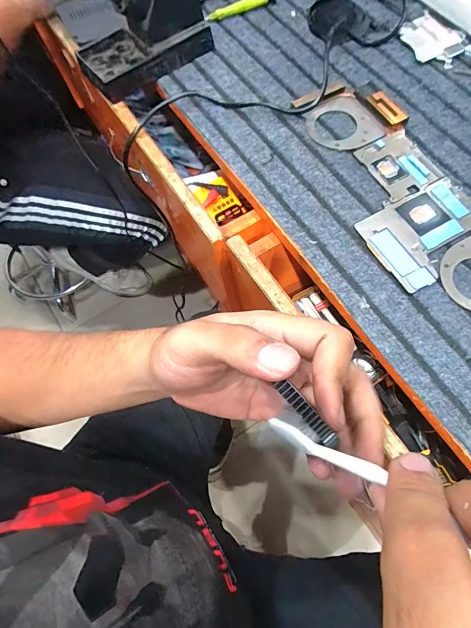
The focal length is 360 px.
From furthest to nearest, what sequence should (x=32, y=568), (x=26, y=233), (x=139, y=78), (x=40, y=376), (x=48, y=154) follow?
(x=26, y=233) → (x=48, y=154) → (x=139, y=78) → (x=40, y=376) → (x=32, y=568)

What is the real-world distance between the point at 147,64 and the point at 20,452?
0.482 m

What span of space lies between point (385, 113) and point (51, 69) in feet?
2.330

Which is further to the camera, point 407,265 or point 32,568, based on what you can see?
point 407,265

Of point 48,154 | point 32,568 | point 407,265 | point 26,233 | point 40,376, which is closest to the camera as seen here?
point 32,568

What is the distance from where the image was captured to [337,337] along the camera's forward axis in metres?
0.170

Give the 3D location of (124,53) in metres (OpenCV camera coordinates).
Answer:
(-0.140, -0.338, 0.540)

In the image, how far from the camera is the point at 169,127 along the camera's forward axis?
758mm

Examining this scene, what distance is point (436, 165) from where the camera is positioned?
39.7 centimetres

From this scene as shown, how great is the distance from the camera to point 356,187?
0.402m

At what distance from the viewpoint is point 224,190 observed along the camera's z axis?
0.536 m

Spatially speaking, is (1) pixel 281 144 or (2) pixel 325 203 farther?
(1) pixel 281 144

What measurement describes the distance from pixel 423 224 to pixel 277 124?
217 millimetres

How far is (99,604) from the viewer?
22.9cm

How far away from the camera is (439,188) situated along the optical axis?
378 mm

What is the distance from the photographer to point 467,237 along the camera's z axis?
0.350 m

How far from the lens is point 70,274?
1361mm

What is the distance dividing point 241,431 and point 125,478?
0.725 meters

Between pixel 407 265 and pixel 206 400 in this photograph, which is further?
pixel 407 265

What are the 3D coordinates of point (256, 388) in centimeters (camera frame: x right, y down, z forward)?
(1.5, 4.9, 22.0)

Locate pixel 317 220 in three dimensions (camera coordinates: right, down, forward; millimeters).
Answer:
(91, -97, 389)

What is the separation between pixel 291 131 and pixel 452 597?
0.477m

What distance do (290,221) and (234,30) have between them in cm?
33.7
